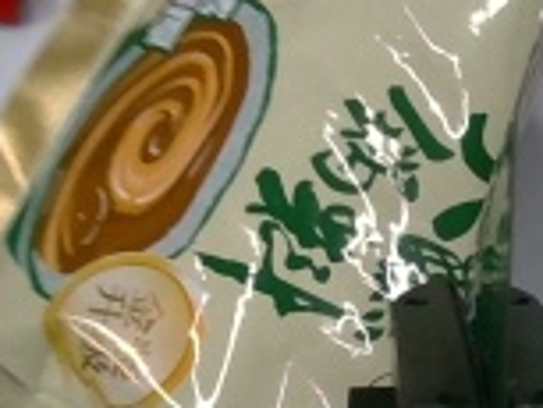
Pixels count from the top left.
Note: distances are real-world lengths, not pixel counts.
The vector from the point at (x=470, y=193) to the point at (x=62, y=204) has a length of 78 mm.
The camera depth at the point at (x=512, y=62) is 118 mm.
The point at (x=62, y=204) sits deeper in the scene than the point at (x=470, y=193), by 42 mm.
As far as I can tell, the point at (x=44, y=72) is 176 mm from the camera.
